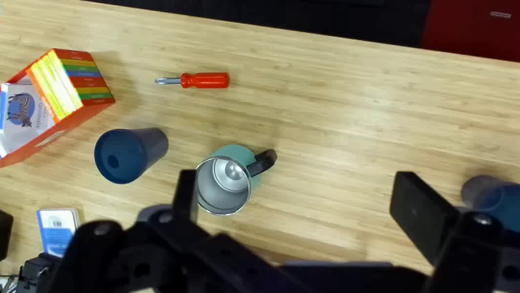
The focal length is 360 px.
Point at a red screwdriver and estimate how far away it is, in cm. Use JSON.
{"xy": [206, 81], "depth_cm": 59.7}
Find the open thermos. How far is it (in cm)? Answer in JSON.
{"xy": [230, 181], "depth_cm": 58.7}
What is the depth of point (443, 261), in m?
0.089
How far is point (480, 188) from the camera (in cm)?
50.2
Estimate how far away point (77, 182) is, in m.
0.726
